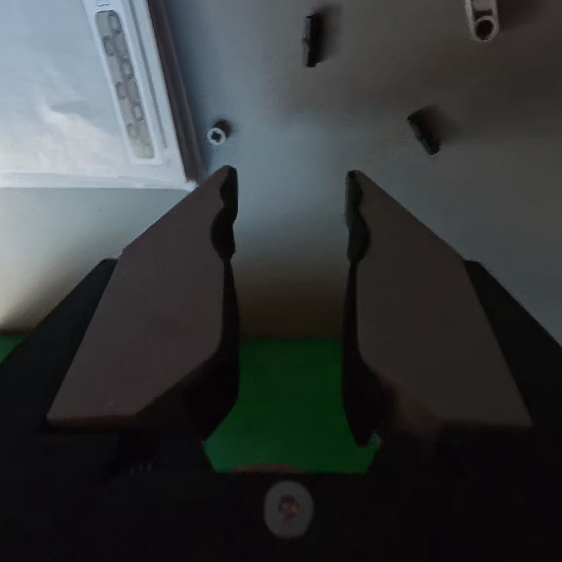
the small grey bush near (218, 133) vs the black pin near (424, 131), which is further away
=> I think the small grey bush.
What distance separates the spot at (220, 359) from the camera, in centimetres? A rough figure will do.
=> It's roughly 8 centimetres from the lens.
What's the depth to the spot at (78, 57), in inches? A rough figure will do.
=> The spot at (78, 57) sits about 6 inches away.
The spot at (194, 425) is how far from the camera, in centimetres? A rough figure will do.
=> The camera is 8 centimetres from the spot at (194, 425).
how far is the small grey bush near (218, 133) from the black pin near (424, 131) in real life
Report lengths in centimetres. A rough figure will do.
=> About 8 centimetres, straight-line.
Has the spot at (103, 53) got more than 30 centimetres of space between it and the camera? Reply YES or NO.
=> NO.
